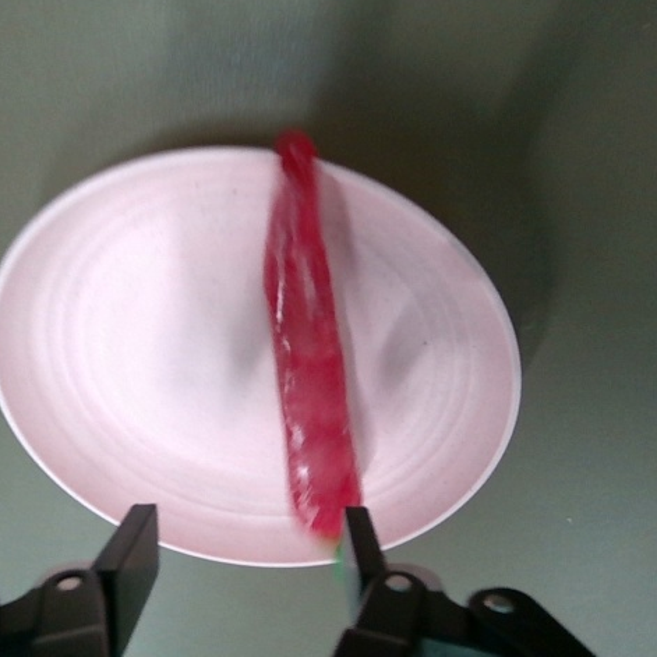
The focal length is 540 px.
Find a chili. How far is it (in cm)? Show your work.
Location: (311, 363)
Edges: (272, 342), (339, 334)
Size in the image = sqrt((339 - 272)^2 + (342 - 334)^2) = 67 px
Real size: about 2.4 cm
Distance = focal length * real size / size in the image = 540 * 2.4 / 67 = 19.3 cm
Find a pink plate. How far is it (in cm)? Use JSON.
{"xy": [140, 378], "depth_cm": 22.7}
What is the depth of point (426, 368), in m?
0.205
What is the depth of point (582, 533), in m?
0.263
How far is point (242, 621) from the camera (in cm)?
34.1
